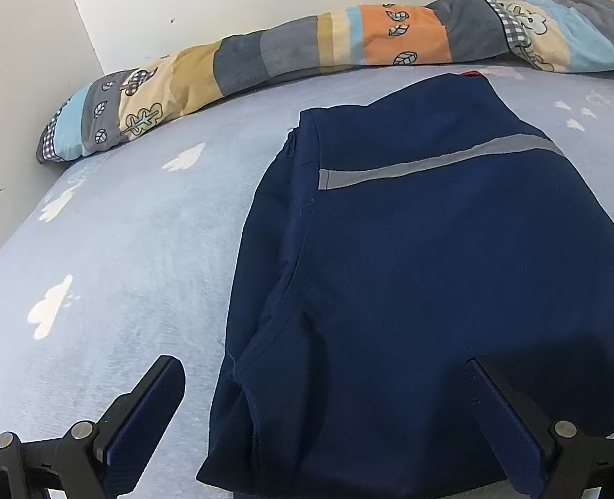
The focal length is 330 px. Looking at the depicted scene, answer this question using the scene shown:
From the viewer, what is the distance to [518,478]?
60 millimetres

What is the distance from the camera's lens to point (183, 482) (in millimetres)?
145

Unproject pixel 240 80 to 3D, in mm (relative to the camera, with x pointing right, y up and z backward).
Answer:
(-141, 353, -613)

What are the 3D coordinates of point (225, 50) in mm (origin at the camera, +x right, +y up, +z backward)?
(-178, 425, -597)

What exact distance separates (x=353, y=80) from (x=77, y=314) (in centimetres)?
56.9

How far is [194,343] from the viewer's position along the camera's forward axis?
21.6 cm

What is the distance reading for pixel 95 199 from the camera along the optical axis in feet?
1.631

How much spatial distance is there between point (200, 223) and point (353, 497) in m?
0.280

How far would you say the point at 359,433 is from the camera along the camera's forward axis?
0.131 m

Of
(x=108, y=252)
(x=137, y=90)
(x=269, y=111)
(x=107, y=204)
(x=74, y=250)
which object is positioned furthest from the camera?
(x=137, y=90)

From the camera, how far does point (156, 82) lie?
0.633 m

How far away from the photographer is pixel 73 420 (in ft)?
0.617

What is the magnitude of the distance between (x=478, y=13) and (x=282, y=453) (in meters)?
0.729

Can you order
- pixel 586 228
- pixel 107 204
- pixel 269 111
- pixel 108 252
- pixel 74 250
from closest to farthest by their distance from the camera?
pixel 586 228 → pixel 108 252 → pixel 74 250 → pixel 107 204 → pixel 269 111

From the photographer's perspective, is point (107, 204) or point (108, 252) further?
point (107, 204)

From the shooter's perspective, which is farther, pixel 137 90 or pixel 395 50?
pixel 137 90

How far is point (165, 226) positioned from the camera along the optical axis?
342mm

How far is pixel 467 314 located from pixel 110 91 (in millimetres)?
886

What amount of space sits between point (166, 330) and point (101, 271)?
0.520 ft

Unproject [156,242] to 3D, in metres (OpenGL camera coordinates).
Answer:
(-0.161, 0.009, -0.324)

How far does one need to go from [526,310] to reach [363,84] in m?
0.505

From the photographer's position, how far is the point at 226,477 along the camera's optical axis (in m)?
0.112

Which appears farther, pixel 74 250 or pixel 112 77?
pixel 112 77
